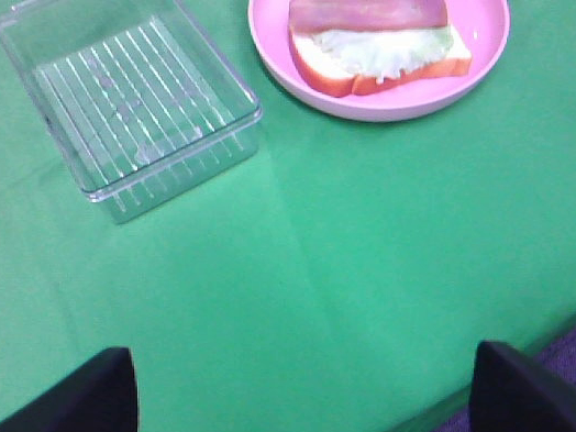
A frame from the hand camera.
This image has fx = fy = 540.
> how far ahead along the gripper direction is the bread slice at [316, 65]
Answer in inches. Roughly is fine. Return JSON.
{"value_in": 14}
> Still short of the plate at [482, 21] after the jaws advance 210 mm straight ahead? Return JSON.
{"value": true}
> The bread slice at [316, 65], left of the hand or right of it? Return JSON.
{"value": "right"}
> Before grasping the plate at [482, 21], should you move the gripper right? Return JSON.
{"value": true}
